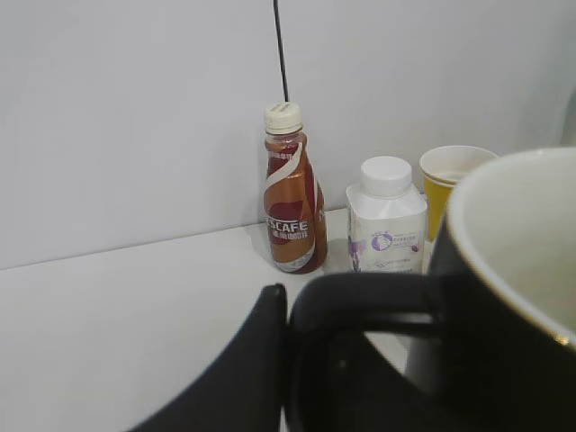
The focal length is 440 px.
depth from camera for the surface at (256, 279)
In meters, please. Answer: Roughly 0.428 m from the viewpoint.
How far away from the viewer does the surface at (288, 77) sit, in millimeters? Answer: 435 mm.
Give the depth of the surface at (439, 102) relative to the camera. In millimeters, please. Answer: 480 mm, roughly.
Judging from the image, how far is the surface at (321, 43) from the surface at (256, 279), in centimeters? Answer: Straight line: 23.5 cm.
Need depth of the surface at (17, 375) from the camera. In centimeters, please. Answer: It's roughly 35.8 cm from the lens.
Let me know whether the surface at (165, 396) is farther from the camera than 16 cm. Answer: Yes
